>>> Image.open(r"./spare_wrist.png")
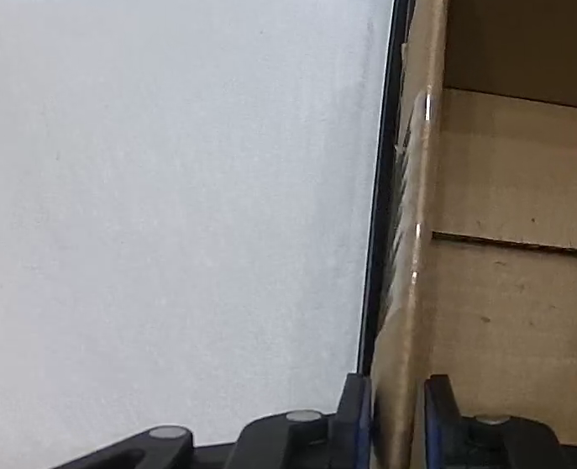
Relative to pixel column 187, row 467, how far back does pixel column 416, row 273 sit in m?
0.04
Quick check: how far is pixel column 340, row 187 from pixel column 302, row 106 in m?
0.04
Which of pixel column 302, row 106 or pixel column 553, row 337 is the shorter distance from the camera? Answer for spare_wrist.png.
pixel column 553, row 337
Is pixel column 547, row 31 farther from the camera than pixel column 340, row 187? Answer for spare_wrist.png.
No
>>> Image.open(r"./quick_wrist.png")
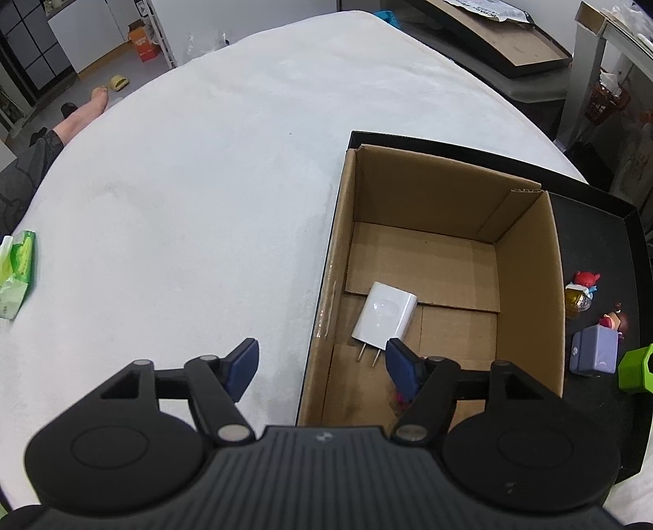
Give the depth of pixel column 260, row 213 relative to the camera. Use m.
0.29
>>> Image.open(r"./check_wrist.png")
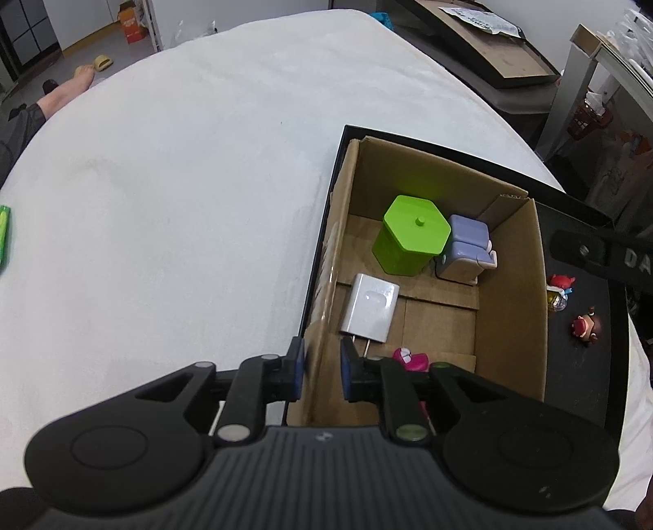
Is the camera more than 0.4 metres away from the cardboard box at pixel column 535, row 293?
No
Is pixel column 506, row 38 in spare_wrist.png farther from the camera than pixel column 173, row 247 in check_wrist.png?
No
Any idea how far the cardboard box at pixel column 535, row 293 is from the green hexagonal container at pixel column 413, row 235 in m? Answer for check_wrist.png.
0.10
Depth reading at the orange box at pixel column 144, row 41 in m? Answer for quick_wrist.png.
1.22
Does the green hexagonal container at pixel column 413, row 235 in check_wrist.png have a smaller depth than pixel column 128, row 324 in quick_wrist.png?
Yes
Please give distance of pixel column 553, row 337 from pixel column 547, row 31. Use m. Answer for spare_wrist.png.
0.11
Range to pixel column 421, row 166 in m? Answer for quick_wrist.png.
0.19
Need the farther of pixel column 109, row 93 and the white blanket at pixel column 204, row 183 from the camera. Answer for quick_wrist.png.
pixel column 109, row 93
